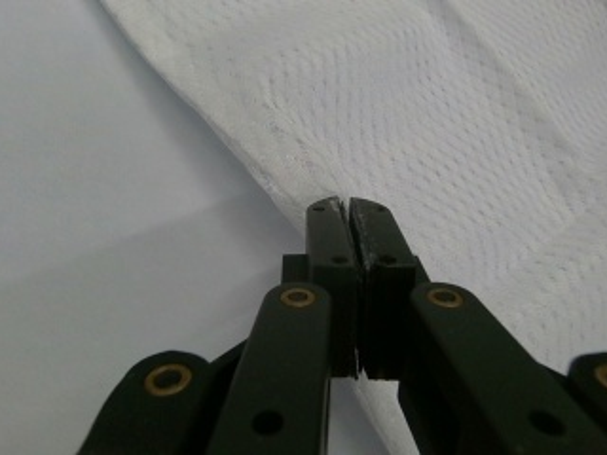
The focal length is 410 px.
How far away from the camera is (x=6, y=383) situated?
9.4 centimetres

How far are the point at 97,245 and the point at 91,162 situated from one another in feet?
0.085

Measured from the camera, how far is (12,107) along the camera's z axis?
118 millimetres

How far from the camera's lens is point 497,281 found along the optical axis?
0.462 ft

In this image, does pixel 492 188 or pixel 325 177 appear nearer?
pixel 325 177

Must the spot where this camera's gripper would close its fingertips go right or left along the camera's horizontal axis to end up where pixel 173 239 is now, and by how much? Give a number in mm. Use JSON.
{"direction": "left", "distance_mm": 47}

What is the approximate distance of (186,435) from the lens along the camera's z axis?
5.0 cm

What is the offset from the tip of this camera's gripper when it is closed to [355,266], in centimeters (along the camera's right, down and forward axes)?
(0.1, 0.6, -2.8)

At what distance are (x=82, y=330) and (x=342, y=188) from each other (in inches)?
3.24

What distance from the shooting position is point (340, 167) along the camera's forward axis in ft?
0.445

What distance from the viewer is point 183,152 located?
128 millimetres

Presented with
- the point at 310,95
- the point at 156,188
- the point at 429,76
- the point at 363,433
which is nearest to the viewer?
the point at 363,433

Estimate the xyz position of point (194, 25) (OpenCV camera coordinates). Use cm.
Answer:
(-4.0, -7.4, 14.9)

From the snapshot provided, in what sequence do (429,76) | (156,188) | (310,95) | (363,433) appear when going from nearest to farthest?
1. (363,433)
2. (156,188)
3. (310,95)
4. (429,76)

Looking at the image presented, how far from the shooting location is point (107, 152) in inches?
4.77

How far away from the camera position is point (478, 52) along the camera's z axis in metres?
0.188

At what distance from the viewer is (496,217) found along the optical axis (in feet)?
0.510

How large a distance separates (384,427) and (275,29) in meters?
0.142

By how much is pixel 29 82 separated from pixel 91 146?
2.8cm

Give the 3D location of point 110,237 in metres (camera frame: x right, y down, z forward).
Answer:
(-0.053, 0.003, 0.112)

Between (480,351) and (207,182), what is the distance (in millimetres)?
92

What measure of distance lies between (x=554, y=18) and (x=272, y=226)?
0.691 feet

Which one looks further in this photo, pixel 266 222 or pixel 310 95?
pixel 310 95

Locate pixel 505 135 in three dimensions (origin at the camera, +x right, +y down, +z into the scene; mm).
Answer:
(85, -39, 173)

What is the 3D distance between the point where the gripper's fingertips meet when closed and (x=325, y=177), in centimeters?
2.5

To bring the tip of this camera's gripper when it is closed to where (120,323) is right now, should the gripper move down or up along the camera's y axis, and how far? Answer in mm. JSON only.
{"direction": "down", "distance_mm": 23}

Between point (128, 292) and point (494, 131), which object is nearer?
point (128, 292)
